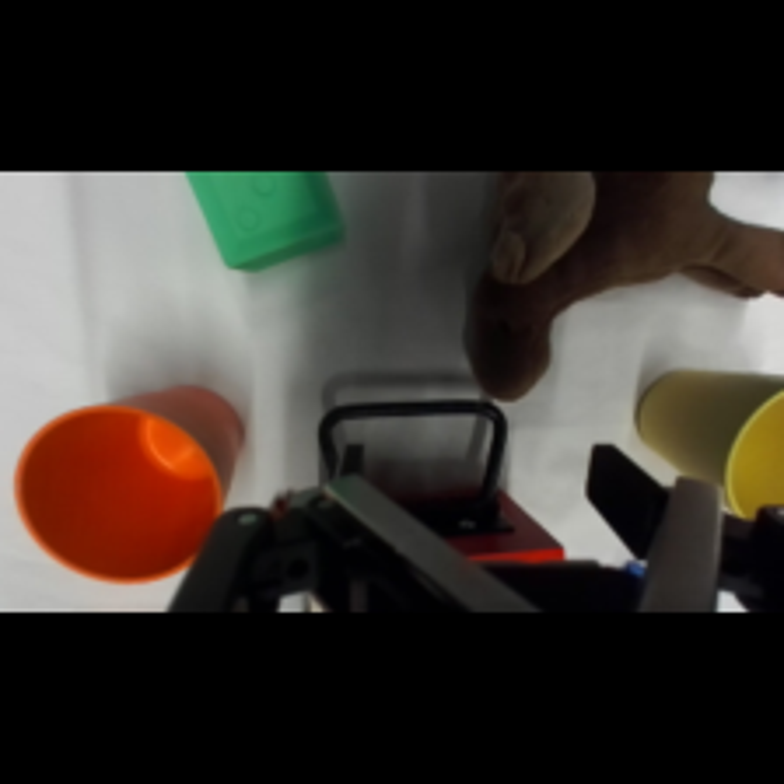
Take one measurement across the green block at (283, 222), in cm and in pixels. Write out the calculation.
Actual size ≈ 5.8 cm
Edges: (208, 222), (341, 222)
Size in the image = 341 - 208 = 133 px
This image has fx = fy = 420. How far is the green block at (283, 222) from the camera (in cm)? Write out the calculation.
Distance = focal length · actual size / size in the image = 420 · 5.8 / 133 = 18.3 cm
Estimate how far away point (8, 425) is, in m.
0.243
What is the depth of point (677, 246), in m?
0.202
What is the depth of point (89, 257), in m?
0.227
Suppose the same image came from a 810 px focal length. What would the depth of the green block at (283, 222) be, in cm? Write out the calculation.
Distance = focal length · actual size / size in the image = 810 · 5.8 / 133 = 35.3 cm
